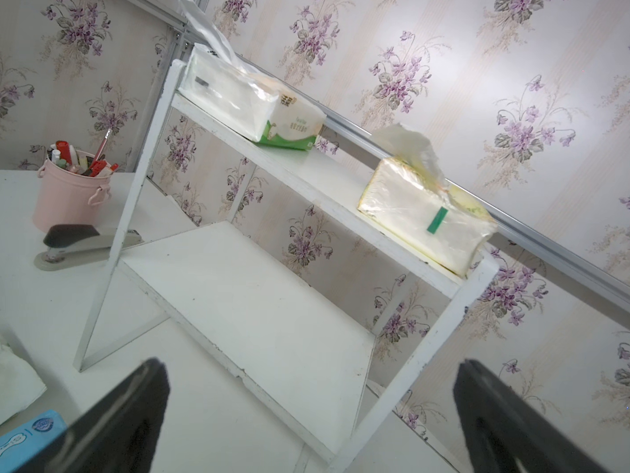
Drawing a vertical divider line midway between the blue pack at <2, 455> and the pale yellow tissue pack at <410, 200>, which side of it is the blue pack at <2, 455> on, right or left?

left

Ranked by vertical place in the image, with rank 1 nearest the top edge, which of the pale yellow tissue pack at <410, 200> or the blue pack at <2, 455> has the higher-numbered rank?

the blue pack

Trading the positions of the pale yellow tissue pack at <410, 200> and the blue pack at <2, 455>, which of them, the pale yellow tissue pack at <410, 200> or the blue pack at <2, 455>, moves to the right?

the blue pack

